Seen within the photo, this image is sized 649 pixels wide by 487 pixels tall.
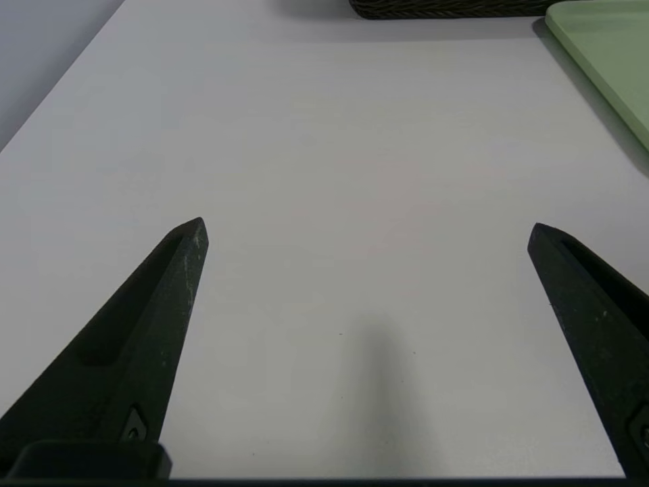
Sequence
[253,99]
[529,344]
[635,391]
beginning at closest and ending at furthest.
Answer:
[635,391] → [529,344] → [253,99]

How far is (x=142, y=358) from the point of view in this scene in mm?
81

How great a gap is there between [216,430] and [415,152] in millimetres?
201

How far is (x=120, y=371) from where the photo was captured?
7.3 cm

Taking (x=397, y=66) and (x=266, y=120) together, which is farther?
(x=397, y=66)

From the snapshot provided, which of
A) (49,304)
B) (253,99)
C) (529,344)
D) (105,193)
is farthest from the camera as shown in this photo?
(253,99)

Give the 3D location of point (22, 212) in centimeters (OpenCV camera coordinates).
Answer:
(-17.9, -1.9, 26.1)

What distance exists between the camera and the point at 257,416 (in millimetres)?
171

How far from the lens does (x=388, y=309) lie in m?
0.202

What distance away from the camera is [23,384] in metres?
0.185

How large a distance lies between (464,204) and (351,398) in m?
0.131

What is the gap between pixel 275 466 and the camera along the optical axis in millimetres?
159

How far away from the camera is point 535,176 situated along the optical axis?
0.261 metres

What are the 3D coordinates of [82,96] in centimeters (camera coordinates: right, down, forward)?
(-19.3, -11.8, 35.1)

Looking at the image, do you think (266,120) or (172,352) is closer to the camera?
(172,352)

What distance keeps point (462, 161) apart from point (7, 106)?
33.8cm

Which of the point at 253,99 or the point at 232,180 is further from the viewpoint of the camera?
the point at 253,99

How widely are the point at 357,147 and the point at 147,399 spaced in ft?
0.764

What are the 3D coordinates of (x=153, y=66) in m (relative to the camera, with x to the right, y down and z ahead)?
(-0.149, -0.154, 0.381)

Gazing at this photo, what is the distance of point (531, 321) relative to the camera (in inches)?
7.63

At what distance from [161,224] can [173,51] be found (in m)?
0.230

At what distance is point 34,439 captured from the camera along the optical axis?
62mm

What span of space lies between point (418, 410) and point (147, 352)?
0.121 metres
